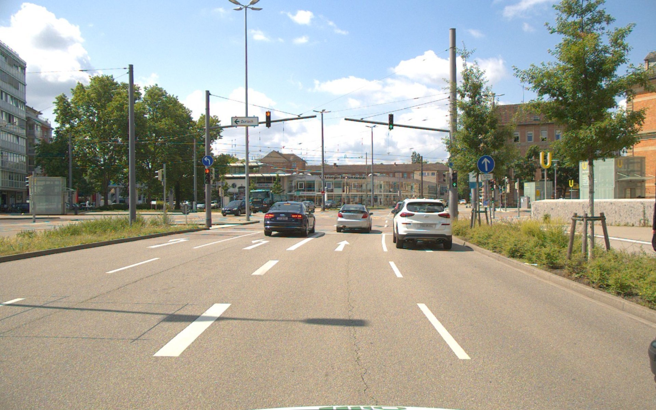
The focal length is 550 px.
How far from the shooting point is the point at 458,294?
939 centimetres

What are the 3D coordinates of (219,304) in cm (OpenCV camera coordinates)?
(-169, 146, 817)

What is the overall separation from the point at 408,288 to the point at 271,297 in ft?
8.63

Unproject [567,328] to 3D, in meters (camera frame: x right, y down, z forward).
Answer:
(2.98, 1.53, 7.01)

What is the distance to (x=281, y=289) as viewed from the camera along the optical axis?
970 cm

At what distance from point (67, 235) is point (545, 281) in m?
16.1

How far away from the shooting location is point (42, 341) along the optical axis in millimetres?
5941

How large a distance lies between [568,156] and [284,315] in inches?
285

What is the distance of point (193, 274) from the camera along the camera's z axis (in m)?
11.3

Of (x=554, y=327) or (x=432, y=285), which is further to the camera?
(x=432, y=285)

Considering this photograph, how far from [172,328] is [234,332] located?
2.51ft

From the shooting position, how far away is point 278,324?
23.0 ft

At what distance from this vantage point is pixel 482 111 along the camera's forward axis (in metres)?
22.5

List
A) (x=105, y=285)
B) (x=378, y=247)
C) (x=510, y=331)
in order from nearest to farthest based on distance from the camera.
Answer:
(x=510, y=331) → (x=105, y=285) → (x=378, y=247)

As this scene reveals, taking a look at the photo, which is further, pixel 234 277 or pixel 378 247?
pixel 378 247

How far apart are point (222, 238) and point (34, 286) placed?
41.2 feet

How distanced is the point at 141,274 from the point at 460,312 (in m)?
6.69

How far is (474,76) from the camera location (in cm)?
2262

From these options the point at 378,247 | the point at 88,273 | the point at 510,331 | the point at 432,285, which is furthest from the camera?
the point at 378,247

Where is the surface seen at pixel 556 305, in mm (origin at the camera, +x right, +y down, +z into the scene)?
(3456, 1534, 8549)

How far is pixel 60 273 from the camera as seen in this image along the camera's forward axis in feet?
36.4

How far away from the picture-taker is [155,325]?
677cm

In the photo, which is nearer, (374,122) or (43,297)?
(43,297)
